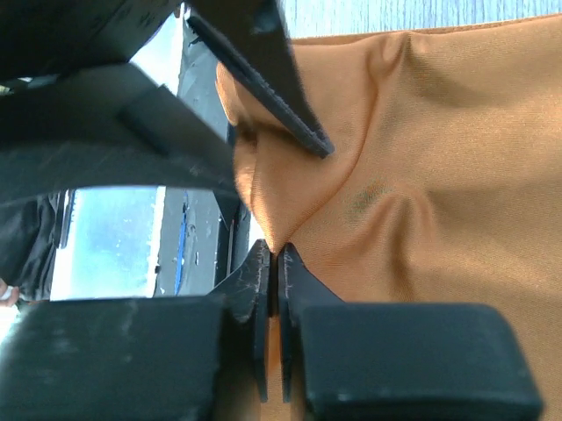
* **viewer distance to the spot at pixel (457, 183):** 164 mm
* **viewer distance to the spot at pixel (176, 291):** 339 mm
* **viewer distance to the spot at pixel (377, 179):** 186 mm
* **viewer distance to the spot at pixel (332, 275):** 185 mm
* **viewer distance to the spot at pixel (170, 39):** 422 mm
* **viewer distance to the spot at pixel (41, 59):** 74 mm
